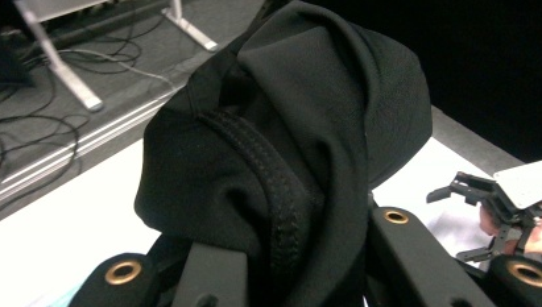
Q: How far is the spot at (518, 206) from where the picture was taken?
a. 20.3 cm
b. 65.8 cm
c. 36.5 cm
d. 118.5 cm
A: c
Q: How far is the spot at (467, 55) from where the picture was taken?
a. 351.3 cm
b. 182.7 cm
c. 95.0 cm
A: c
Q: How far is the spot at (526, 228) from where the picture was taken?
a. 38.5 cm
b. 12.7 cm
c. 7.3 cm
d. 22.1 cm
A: a
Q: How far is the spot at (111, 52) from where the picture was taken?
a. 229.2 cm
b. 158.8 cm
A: b
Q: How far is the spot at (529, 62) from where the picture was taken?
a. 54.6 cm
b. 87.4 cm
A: b
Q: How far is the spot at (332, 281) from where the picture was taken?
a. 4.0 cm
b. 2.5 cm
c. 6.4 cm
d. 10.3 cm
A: c
